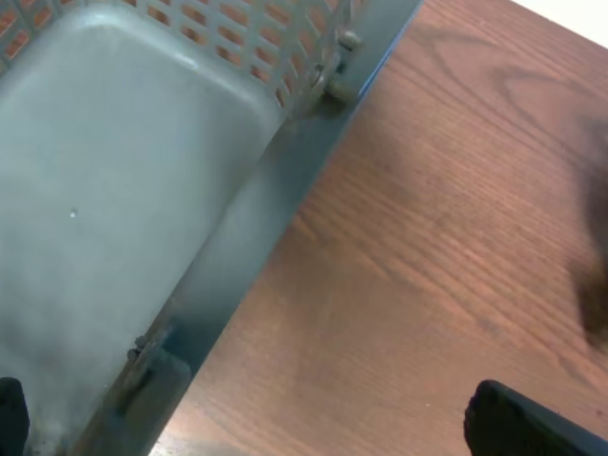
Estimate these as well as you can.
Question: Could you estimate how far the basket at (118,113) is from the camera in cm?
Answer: The z-distance from the camera to the basket is 40.6cm.

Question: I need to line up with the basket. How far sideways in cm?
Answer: With respect to the gripper tips, the lateral displacement of the basket is 11.0cm to the left.

